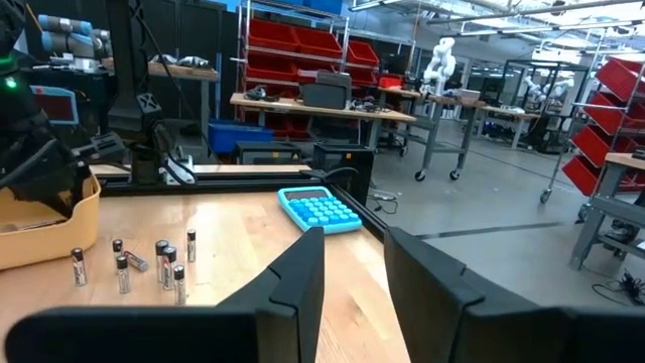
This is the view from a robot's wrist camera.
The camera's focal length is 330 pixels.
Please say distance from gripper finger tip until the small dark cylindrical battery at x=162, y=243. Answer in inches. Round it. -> 13
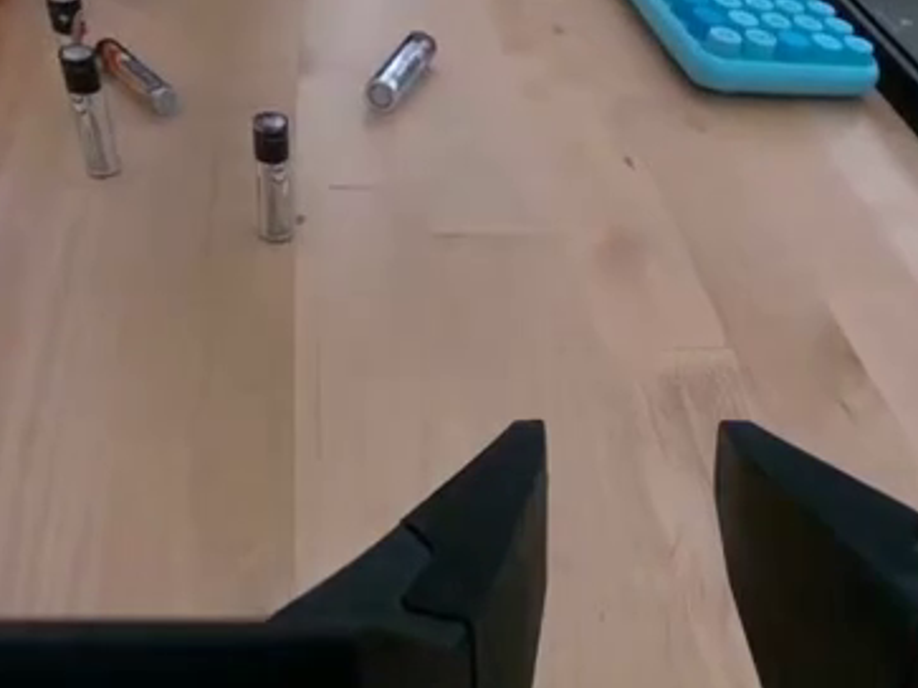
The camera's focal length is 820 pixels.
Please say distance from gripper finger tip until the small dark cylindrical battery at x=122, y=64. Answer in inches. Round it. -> 11
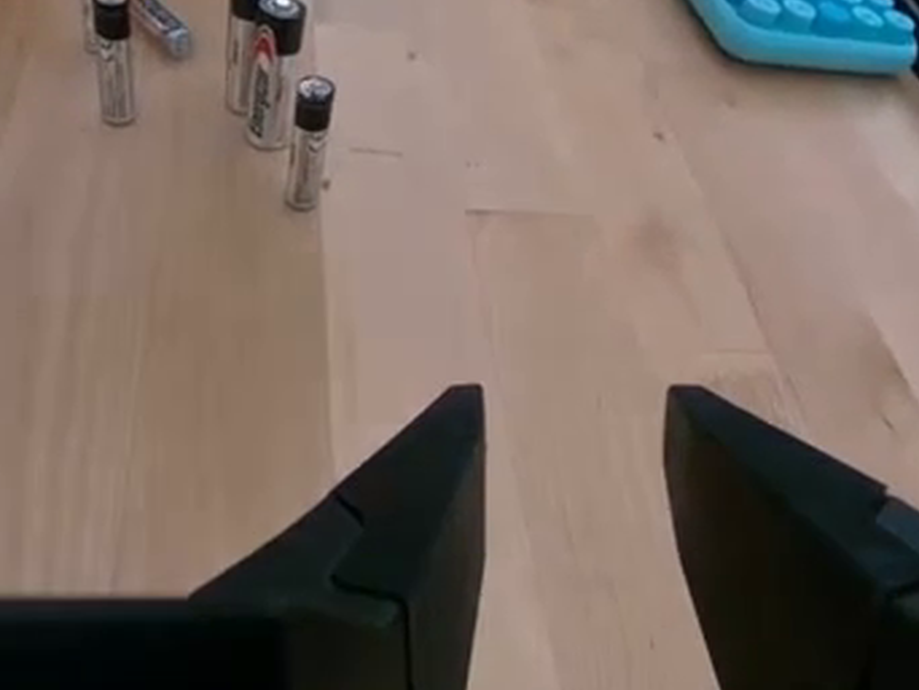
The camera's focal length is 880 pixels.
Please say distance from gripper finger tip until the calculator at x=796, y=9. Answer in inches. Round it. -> 13
